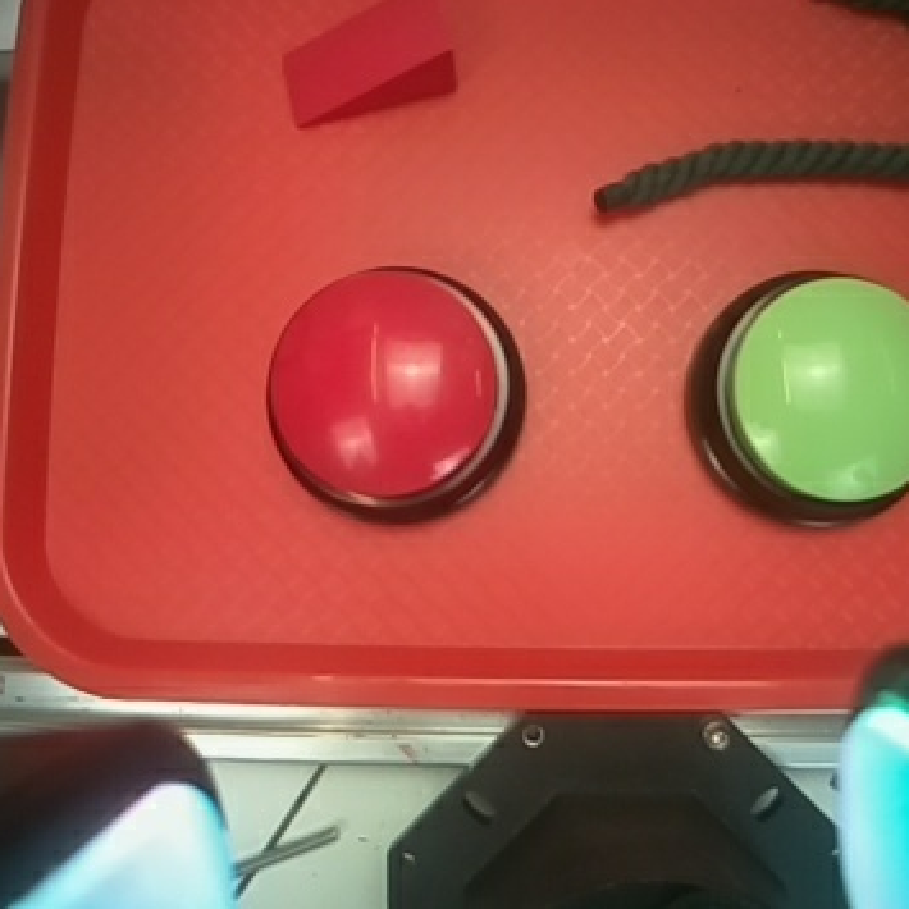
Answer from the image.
How much jaw opening does the wedge require?
3.3 cm
i need the depth for the wedge
29.2 cm
